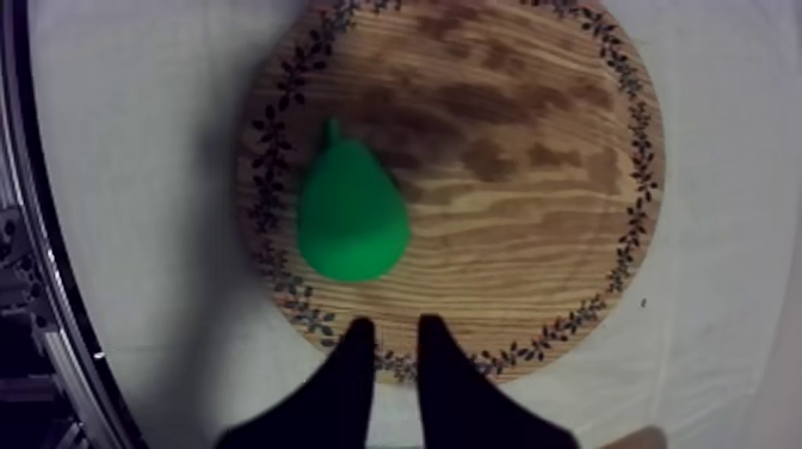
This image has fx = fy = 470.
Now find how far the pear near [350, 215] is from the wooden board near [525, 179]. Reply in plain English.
The distance separating the wooden board near [525, 179] and the pear near [350, 215] is roughly 13.0 centimeters.
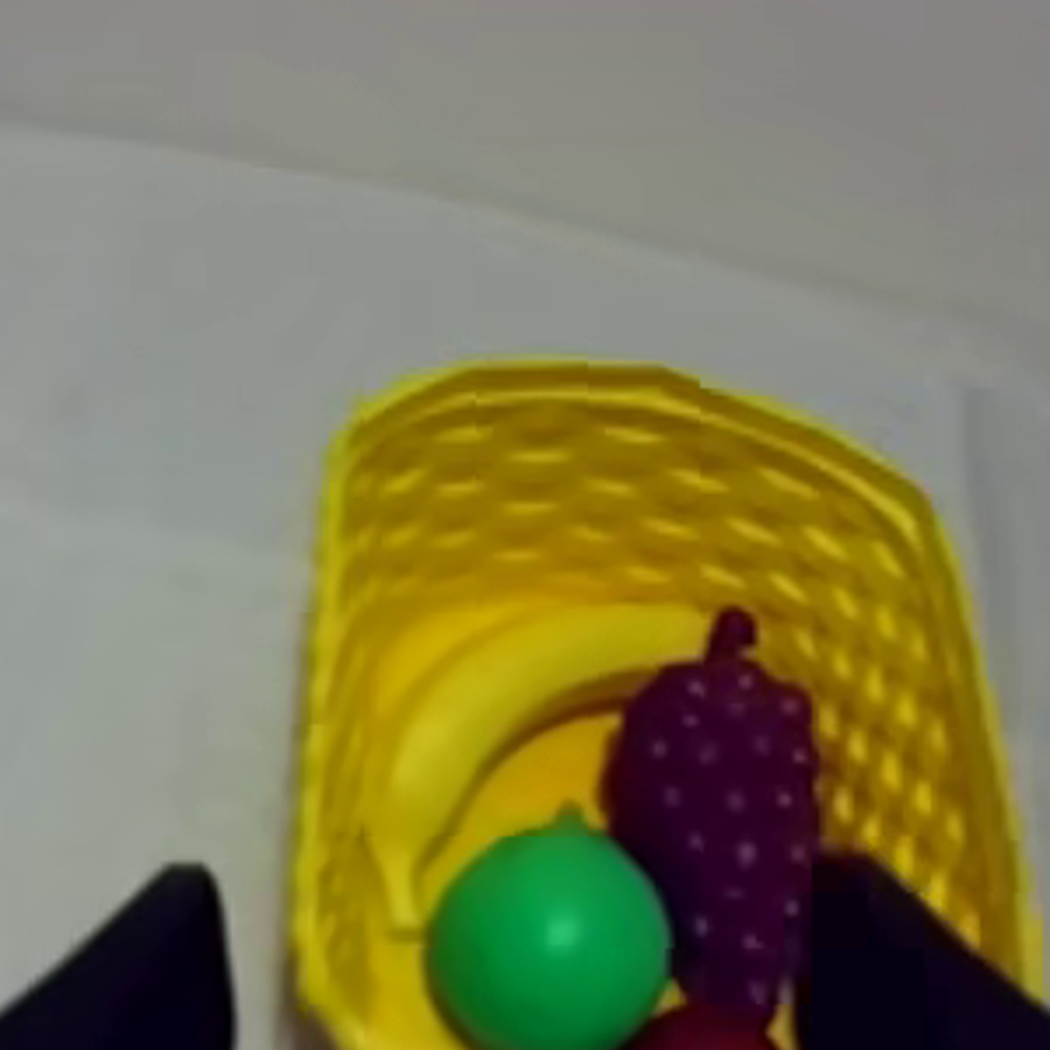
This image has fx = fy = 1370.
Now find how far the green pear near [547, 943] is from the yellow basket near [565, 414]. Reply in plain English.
The distance separating the yellow basket near [565, 414] and the green pear near [547, 943] is roughly 14.8 centimeters.
